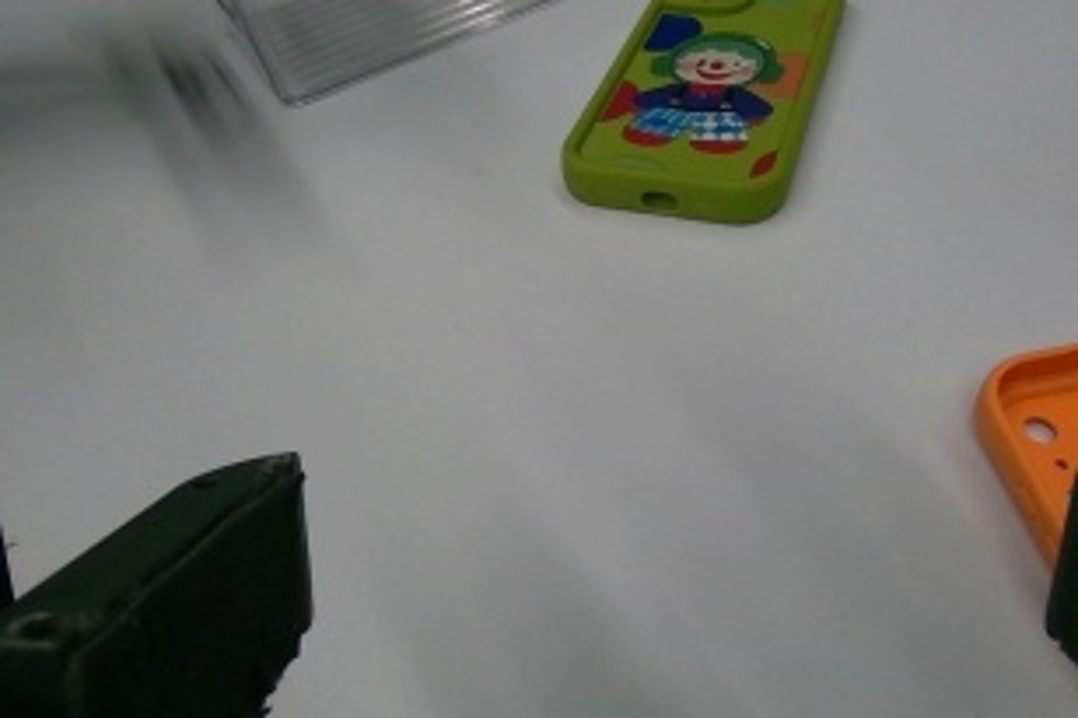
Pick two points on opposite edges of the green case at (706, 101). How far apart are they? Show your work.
Real span ≈ 7.3 cm
Endpoints: (601, 88), (806, 115)
Span in pixels = √((806 - 601)² + (115 - 88)²) = 207 px
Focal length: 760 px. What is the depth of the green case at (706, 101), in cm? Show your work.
Depth = focal length · real span / span in pixels = 760 · 7.3 / 207 = 26.8 cm
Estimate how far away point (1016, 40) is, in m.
0.283
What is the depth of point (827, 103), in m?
0.273
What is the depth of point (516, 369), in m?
0.214
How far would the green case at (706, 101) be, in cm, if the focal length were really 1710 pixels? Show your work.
Depth = focal length · real span / span in pixels = 1710 · 7.3 / 207 = 60.3 cm
